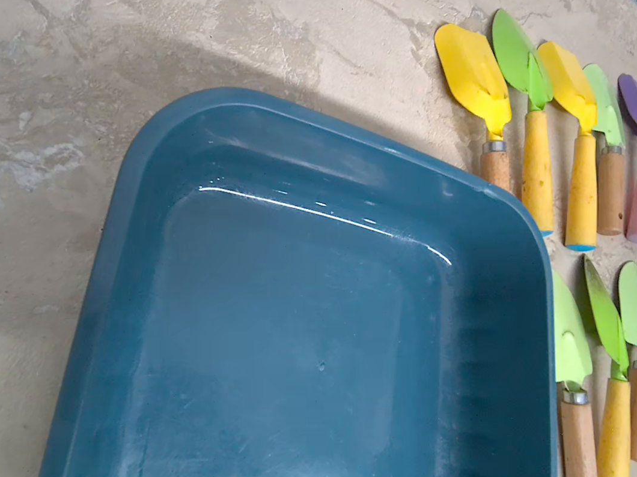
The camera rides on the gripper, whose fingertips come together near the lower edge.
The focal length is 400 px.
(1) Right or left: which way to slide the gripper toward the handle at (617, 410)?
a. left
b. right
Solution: b. right
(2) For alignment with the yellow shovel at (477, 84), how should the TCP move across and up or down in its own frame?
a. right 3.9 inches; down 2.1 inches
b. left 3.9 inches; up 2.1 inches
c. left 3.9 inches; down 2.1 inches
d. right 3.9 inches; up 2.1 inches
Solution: d. right 3.9 inches; up 2.1 inches
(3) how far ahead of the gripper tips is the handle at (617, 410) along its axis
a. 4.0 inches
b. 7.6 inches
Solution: b. 7.6 inches
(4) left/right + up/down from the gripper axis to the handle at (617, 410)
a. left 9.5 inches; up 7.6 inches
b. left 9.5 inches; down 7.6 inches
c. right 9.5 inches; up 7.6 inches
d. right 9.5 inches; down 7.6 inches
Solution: d. right 9.5 inches; down 7.6 inches
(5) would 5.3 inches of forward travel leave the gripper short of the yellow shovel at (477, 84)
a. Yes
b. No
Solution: a. Yes
